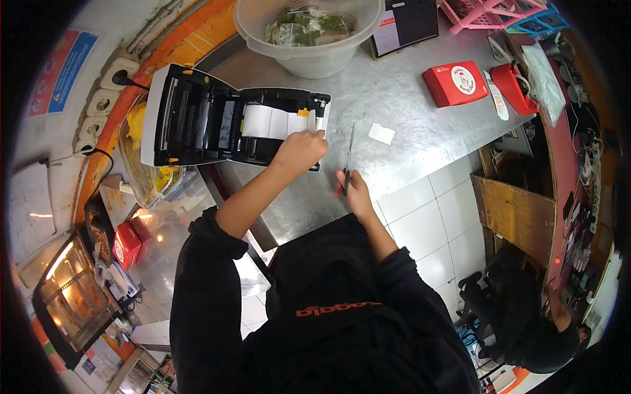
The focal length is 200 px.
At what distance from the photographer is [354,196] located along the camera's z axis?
1.251 ft

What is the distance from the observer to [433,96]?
421mm

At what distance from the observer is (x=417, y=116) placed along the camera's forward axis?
0.449 metres

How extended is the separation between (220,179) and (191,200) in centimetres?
182.4

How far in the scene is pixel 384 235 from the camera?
376mm

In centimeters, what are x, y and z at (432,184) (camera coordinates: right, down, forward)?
(75.4, -15.3, 119.1)

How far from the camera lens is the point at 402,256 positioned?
378mm

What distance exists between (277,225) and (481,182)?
1.351 metres

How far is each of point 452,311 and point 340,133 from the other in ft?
7.298

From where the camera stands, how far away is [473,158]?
110.2 cm

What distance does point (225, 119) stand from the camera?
15.64 inches

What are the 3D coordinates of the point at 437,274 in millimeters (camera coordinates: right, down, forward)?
(1004, 574, 1439)

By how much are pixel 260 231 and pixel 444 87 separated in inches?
24.39

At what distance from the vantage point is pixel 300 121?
393 millimetres

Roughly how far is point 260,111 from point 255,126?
0.033 meters

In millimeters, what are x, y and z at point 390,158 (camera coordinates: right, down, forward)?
(178, -124, 479)

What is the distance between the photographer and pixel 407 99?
1.437 ft

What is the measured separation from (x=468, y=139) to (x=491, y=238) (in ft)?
4.180
